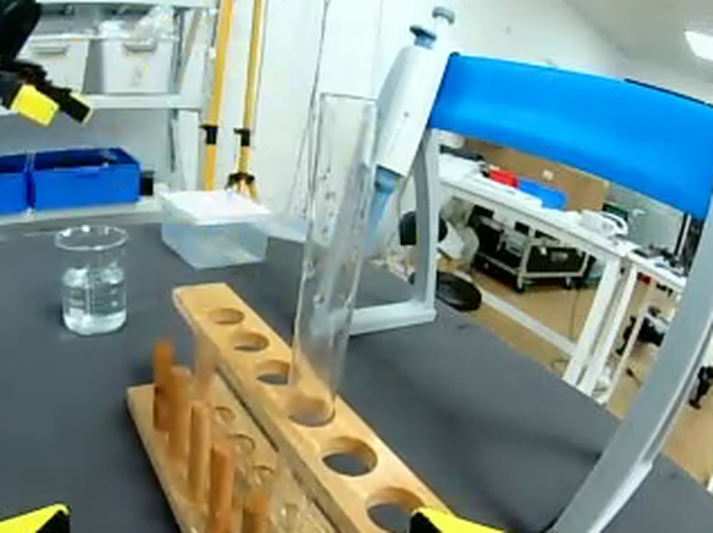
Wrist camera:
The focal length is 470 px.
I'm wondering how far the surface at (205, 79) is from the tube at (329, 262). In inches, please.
69.1 inches

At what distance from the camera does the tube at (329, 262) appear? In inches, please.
6.5 inches

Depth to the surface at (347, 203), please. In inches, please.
6.1 inches

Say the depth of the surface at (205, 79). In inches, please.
65.7 inches

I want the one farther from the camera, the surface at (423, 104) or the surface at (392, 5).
the surface at (392, 5)

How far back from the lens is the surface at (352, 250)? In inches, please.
6.4 inches

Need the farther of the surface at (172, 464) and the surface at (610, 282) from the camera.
the surface at (610, 282)

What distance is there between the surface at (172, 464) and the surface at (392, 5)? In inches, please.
122.7 inches

